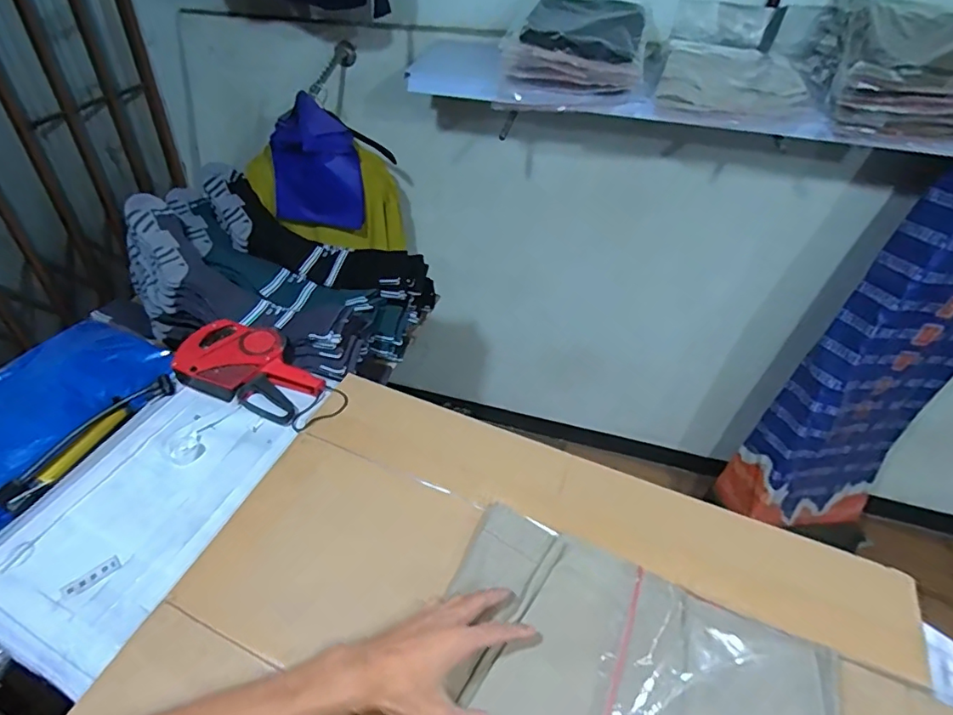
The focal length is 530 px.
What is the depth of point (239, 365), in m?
0.786
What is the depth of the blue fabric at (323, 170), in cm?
139.9
